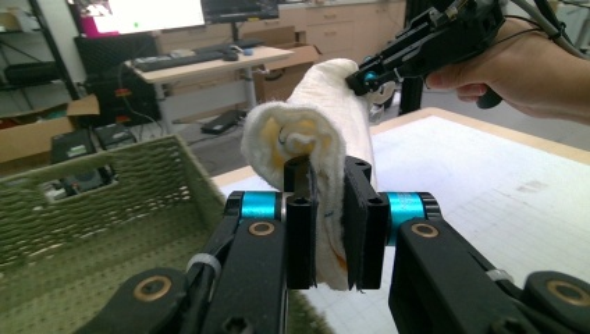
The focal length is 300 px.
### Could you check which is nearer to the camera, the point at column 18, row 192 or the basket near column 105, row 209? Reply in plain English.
Measured from the camera, the closer of the point at column 18, row 192 and the basket near column 105, row 209 is the point at column 18, row 192.

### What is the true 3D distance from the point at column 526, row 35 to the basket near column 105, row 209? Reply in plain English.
The actual distance between the point at column 526, row 35 and the basket near column 105, row 209 is close to 51.2 cm.

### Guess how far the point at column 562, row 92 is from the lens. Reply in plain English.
The point at column 562, row 92 lies at roughly 23.7 cm from the camera.

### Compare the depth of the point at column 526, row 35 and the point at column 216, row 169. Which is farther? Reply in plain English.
Ranking the point at column 526, row 35 and the point at column 216, row 169 by depth, the farther comes out as the point at column 216, row 169.

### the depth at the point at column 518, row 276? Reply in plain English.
The distance between the lens and the point at column 518, row 276 is 33.2 cm.

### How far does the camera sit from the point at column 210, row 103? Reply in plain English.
The point at column 210, row 103 lies at roughly 200.6 cm from the camera.

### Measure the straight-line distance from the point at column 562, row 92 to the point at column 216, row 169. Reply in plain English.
Measured in 3D, the distance from the point at column 562, row 92 to the point at column 216, row 169 is 181.6 cm.

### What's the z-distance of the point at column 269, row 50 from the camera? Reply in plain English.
The scene depth at the point at column 269, row 50 is 179.4 cm.

